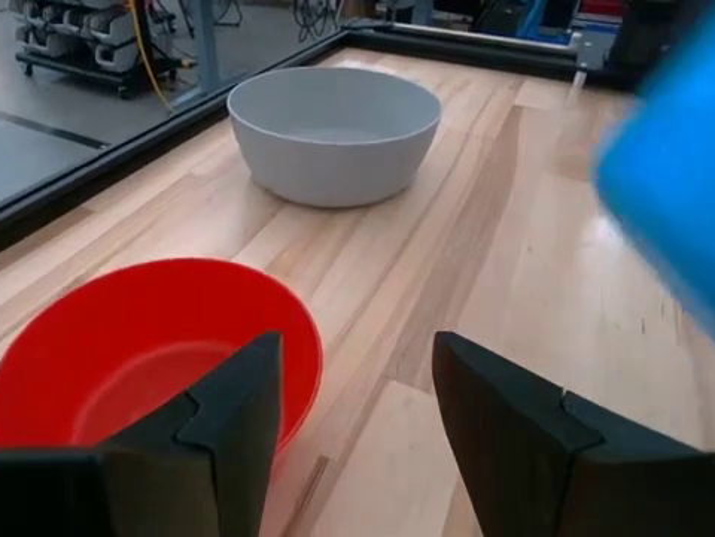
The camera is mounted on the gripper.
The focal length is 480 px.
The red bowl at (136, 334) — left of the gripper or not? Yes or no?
yes

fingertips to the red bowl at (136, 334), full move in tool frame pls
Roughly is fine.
Move the gripper 0.10 meters left, 0.05 meters down and 0.11 meters forward.

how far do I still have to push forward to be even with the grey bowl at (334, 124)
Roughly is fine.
Looks like 0.39 meters.

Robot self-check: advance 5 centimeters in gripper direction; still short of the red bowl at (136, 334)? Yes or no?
yes

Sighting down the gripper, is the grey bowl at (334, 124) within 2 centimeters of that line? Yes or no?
no

